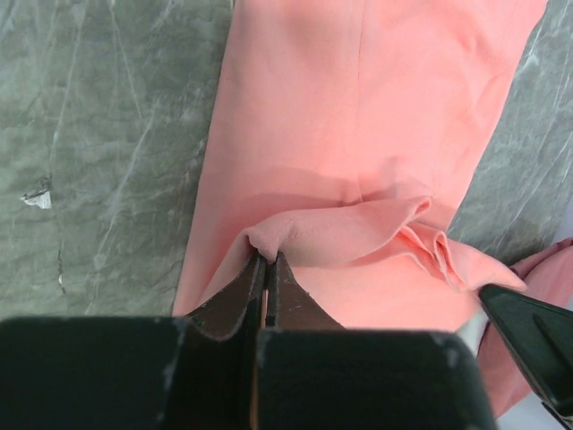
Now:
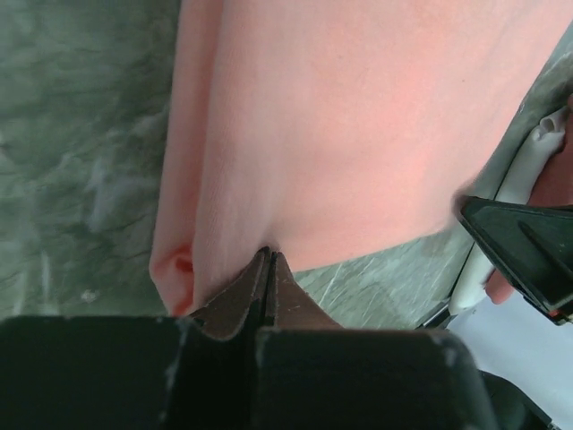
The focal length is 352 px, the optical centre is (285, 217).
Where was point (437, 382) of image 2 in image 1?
on the gripper
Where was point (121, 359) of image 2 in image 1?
on the gripper
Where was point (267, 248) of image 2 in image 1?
moved
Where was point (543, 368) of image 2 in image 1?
out of view
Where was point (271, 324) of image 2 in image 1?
on the gripper
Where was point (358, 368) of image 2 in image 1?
on the gripper
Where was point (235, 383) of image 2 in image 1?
on the gripper
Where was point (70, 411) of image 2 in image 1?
on the gripper
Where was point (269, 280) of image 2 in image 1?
on the gripper
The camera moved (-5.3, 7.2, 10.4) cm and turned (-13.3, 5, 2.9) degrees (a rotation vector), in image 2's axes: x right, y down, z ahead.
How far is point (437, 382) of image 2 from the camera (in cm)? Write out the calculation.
Same point in image 1: it moves with the camera, so can't triangulate
Depth by eye ≈ 3.0 cm
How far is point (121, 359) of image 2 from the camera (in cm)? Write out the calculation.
Same point in image 1: it moves with the camera, so can't triangulate
Depth by eye ≈ 3.1 cm
